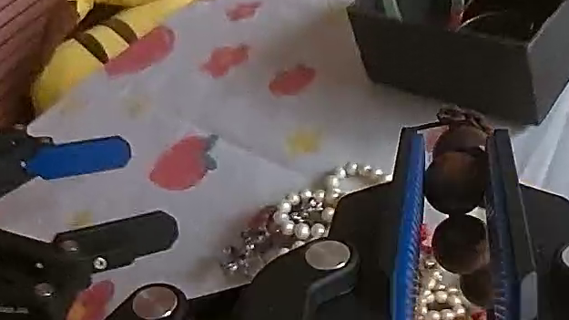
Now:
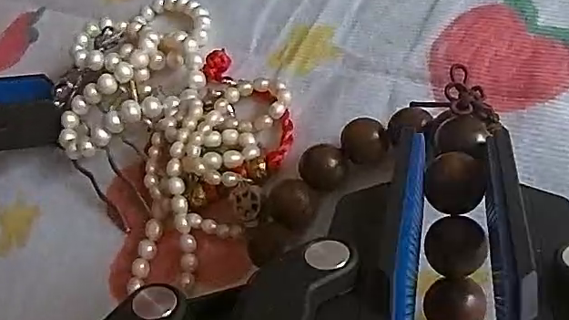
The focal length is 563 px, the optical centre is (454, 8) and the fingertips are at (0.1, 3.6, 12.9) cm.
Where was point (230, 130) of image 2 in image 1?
[441, 292]
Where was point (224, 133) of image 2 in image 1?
[437, 294]
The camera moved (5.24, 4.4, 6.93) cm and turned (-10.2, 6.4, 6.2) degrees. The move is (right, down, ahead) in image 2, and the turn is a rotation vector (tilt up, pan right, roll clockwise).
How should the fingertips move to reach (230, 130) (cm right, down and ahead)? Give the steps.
Match in image 1: (441, 292)
Lens distortion: too large to triangulate
Depth by eye ≈ 16.2 cm
Right of the camera ≈ -7.0 cm
Down from the camera ≈ 3.8 cm
From the fingertips = (right, down, depth) - fingertips = (-7.0, 3.8, 16.2) - (0.1, 3.6, 12.9) = (-7.1, 0.2, 3.3) cm
Between the fingers? no
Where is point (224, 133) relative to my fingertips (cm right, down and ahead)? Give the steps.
Match in image 1: (437, 294)
Lens distortion: too large to triangulate
Depth by eye ≈ 16.1 cm
Right of the camera ≈ -7.1 cm
Down from the camera ≈ 3.9 cm
From the fingertips = (right, down, depth) - fingertips = (-7.1, 3.9, 16.1) - (0.1, 3.6, 12.9) = (-7.2, 0.3, 3.2) cm
Between the fingers? no
